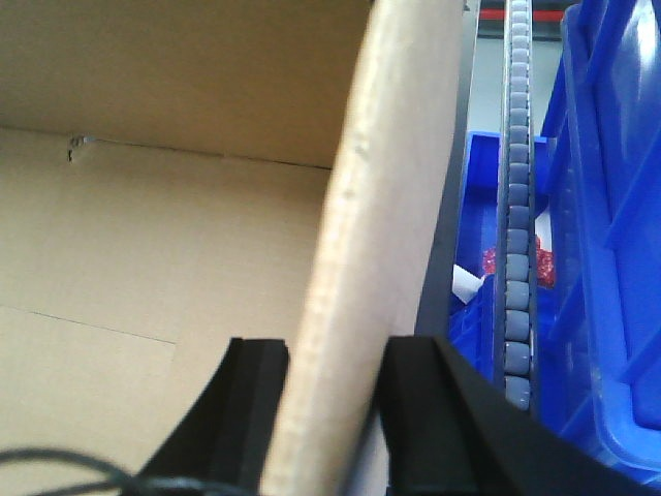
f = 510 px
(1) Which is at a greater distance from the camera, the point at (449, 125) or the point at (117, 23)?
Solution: point at (117, 23)
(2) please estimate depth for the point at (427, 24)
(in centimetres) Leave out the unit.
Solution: 10.3
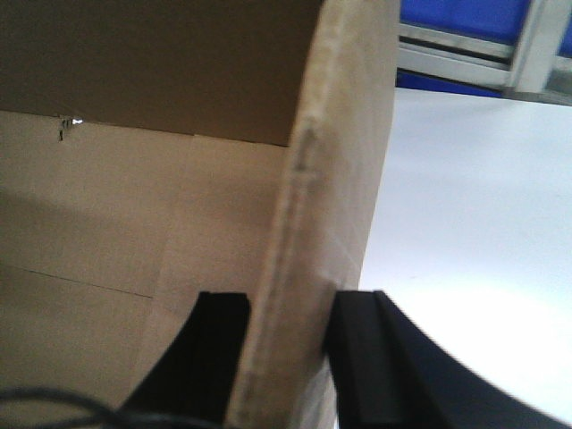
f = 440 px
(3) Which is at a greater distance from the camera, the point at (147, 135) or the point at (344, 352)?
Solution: point at (147, 135)
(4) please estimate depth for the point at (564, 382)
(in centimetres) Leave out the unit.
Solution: 53.5
